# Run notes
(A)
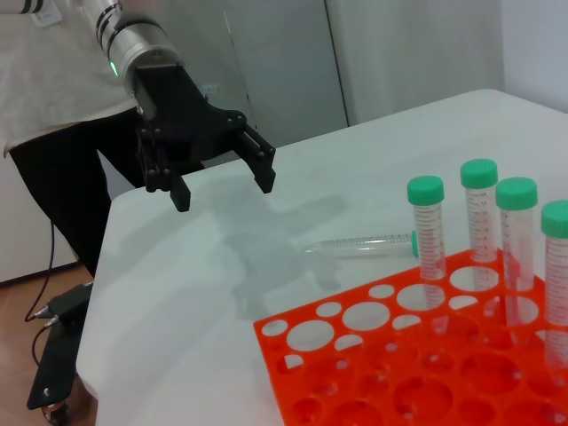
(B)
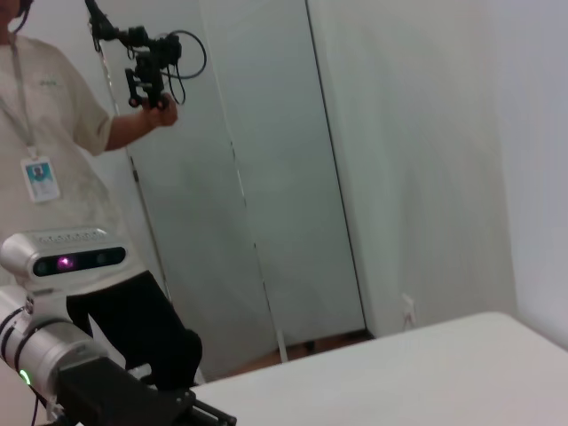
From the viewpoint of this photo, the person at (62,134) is 1.176 m away.
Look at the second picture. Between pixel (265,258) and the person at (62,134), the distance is 1.042 m.
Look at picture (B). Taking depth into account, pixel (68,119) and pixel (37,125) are 0.075 m apart.
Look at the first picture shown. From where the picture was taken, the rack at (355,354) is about 0.337 m away.
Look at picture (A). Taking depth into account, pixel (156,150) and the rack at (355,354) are 0.224 m apart.
